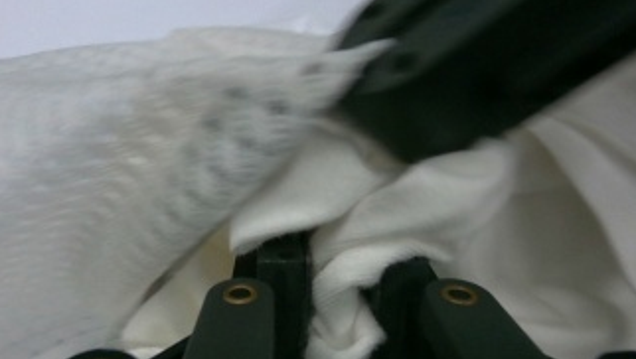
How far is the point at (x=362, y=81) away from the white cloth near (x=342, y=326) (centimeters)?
4.6 cm.
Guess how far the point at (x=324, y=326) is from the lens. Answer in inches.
3.2 in.
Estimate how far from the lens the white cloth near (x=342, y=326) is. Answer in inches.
3.2 in.
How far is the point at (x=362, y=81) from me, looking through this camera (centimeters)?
7.9 cm.
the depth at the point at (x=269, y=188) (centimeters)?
8.8 cm.
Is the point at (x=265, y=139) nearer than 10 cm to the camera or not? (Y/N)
Y.
